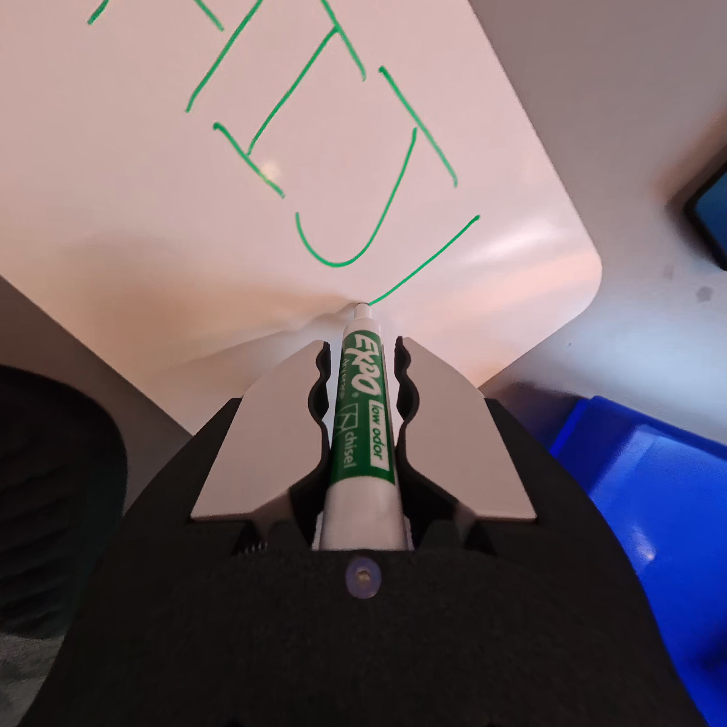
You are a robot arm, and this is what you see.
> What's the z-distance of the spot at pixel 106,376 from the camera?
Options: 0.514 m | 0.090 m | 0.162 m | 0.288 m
0.162 m
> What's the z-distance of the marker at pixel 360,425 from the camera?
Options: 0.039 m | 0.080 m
0.080 m
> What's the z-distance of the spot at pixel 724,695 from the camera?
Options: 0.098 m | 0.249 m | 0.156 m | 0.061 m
0.249 m
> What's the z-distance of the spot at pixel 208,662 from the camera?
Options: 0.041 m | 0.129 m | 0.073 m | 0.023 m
0.041 m
